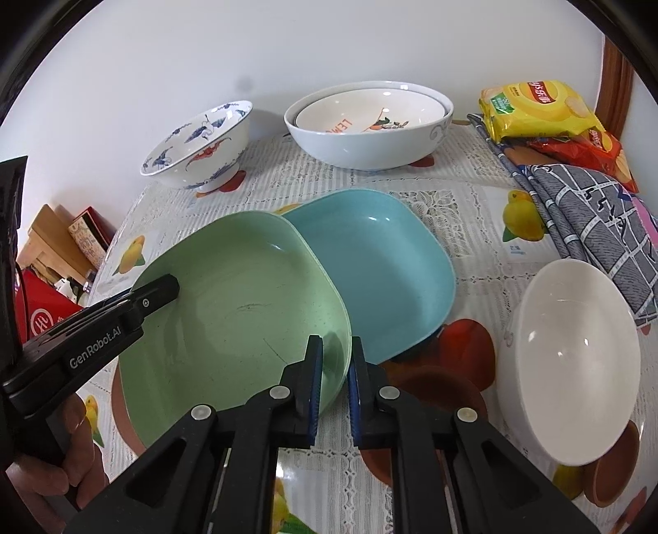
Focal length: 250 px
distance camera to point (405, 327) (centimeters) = 16
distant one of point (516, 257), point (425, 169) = point (425, 169)
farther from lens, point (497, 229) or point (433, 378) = point (497, 229)
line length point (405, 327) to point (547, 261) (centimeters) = 16
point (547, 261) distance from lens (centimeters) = 17
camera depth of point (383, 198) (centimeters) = 20
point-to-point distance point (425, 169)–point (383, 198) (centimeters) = 10
